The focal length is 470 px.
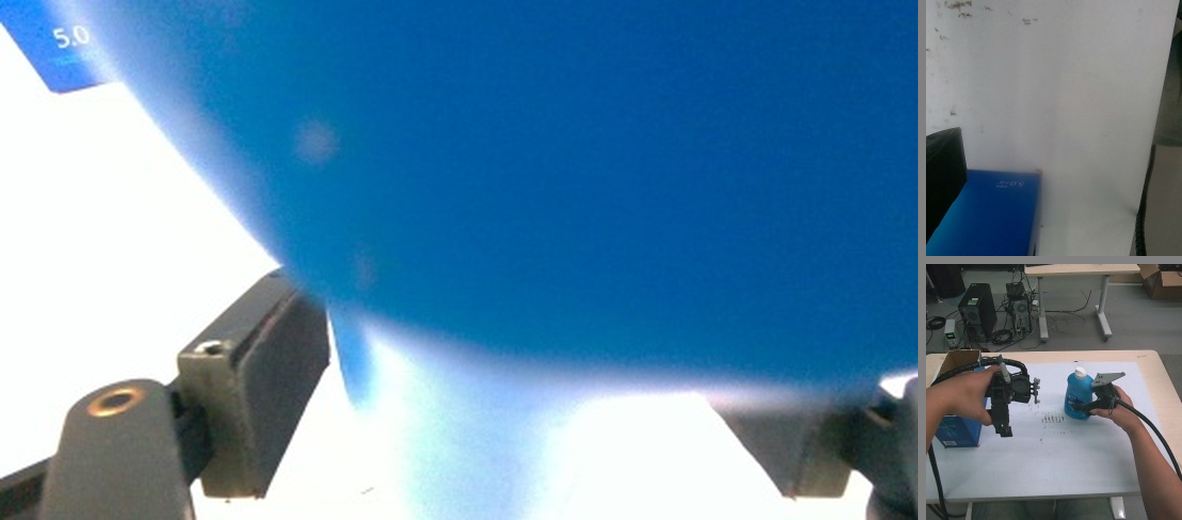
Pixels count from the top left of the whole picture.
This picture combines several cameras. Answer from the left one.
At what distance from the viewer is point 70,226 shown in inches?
8.47

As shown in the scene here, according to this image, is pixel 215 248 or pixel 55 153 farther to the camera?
pixel 55 153

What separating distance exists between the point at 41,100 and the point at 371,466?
31.2 cm

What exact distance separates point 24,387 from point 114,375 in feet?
0.10

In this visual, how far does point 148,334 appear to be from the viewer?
0.579 feet

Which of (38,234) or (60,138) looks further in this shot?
(60,138)

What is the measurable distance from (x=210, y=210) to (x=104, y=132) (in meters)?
0.11

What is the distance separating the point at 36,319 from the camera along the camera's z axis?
0.18 m

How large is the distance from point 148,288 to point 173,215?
43 millimetres

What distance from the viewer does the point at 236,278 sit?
0.19 m

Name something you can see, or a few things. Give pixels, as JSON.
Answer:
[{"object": "bottle", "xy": [563, 163]}]

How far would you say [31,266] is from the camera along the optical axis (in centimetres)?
19.9

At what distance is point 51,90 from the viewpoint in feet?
0.93

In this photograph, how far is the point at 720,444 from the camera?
14.8cm

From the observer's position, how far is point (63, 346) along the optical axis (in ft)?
0.57

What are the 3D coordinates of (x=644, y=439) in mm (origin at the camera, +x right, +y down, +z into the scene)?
(59, 57, 149)

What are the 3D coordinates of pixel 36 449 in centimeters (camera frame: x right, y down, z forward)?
(-13.3, 6.0, 14.8)

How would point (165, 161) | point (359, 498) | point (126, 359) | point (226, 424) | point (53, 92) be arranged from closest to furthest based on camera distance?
1. point (226, 424)
2. point (359, 498)
3. point (126, 359)
4. point (165, 161)
5. point (53, 92)
